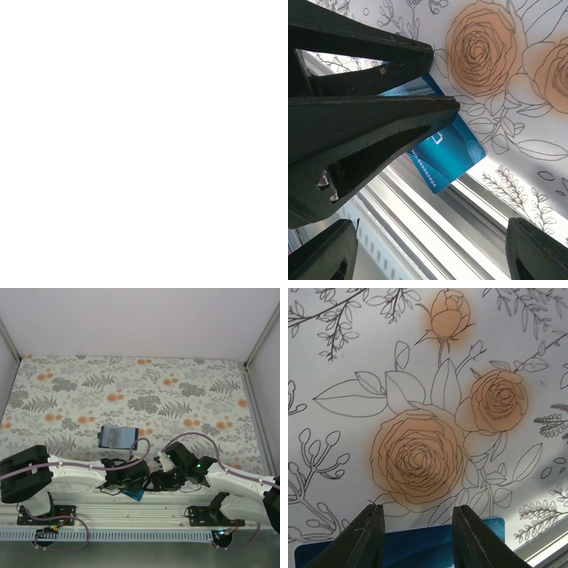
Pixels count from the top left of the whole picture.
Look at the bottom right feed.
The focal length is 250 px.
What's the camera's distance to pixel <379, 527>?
about 9.0 cm
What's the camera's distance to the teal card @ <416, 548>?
about 10.2 cm
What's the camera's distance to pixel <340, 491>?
about 9.3 cm
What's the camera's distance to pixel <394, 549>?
about 9.9 cm
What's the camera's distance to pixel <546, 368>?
about 11.2 cm
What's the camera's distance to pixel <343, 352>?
about 8.9 cm
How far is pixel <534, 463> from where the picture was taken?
about 11.4 cm
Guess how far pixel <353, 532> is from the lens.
about 7.0 cm
